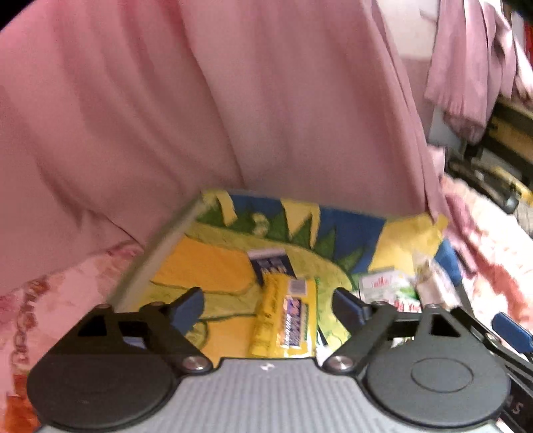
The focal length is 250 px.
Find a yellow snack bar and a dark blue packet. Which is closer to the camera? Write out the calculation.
Yellow snack bar: at (283, 320), depth ≈ 19.4 cm
Dark blue packet: at (271, 263), depth ≈ 27.8 cm
Compare the depths: 19.4 < 27.8
Closer: yellow snack bar
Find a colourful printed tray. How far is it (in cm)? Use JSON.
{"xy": [213, 263], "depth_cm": 28.0}
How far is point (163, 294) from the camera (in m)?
0.24
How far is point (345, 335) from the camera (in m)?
0.20
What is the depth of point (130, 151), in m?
0.28
